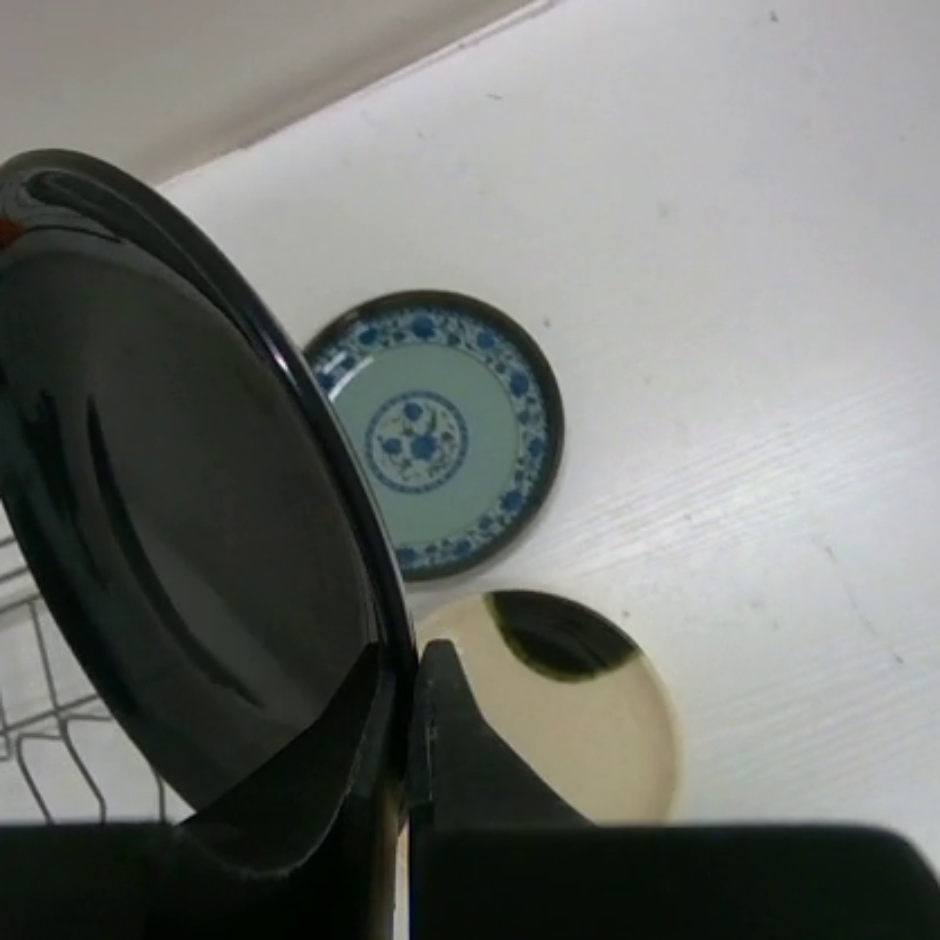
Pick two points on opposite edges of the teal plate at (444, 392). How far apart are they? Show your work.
Actual span ≈ 14.3 cm
Edge pixels: (397, 294), (508, 543)
Apparent span = √((508 - 397)² + (543 - 294)²) = 273 px
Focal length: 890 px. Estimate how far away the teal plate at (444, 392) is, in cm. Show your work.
Distance = focal length · actual span / apparent span = 890 · 14.3 / 273 = 46.6 cm
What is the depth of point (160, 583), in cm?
19.0
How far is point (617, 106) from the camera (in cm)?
47.1
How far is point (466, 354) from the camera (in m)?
0.461
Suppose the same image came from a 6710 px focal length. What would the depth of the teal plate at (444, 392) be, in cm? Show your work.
Distance = focal length · actual span / apparent span = 6710 · 14.3 / 273 = 351.5 cm
